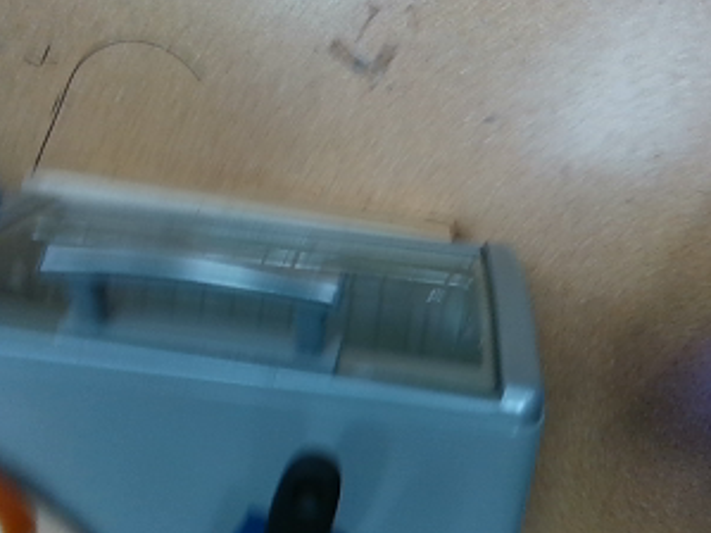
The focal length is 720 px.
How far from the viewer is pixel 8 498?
34.4 cm

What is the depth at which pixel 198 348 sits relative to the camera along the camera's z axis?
337 mm

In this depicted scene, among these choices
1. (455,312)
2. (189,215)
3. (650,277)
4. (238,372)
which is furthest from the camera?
(650,277)

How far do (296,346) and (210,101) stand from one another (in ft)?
0.919

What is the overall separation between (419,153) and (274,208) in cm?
11.7

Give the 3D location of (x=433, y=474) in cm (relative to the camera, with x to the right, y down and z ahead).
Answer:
(3.7, 9.7, 33.9)

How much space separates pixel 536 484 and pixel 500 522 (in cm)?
28.2

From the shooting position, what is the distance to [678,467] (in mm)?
588

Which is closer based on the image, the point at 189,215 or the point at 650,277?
the point at 189,215

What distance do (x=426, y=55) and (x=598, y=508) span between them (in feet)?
1.288

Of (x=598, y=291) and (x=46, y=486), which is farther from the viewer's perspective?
(x=598, y=291)

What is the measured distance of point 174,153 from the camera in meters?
0.565

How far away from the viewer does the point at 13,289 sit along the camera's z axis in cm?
43.1

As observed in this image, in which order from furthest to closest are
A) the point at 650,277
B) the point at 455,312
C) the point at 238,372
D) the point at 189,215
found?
the point at 650,277 > the point at 189,215 > the point at 455,312 > the point at 238,372

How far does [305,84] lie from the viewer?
0.540 meters

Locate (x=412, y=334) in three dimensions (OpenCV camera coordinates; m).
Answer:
(0.035, 0.042, 0.446)

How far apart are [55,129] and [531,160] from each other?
36.4cm

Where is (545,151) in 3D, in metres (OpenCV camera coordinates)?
(0.140, -0.085, 0.533)

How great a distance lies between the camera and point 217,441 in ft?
1.134

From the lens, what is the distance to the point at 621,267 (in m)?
0.549

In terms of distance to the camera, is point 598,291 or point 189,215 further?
point 598,291

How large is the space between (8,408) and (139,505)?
77mm

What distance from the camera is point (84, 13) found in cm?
54.5
